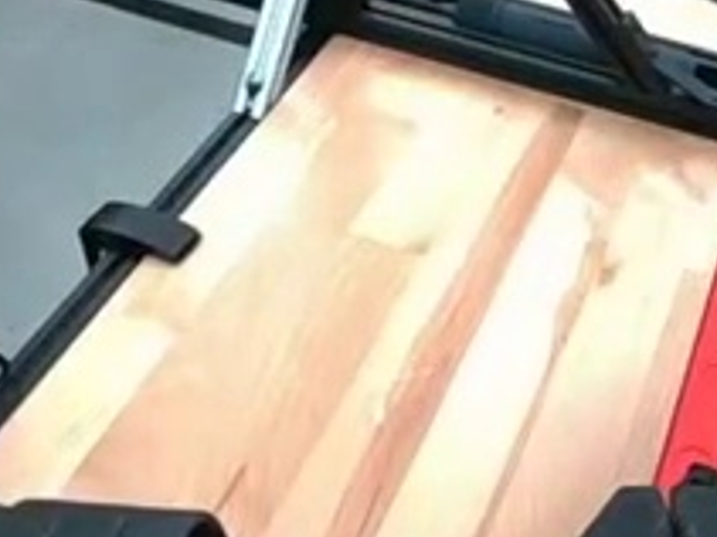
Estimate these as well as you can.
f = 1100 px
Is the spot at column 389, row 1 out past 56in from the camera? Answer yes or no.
No.
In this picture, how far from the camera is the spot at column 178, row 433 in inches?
21.2
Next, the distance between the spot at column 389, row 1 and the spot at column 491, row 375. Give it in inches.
12.6
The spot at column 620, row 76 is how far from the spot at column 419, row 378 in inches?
11.1
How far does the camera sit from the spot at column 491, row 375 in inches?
22.0
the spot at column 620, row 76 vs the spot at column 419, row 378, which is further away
spot at column 620, row 76
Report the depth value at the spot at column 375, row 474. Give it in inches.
20.4
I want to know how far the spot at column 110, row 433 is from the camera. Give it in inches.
21.2
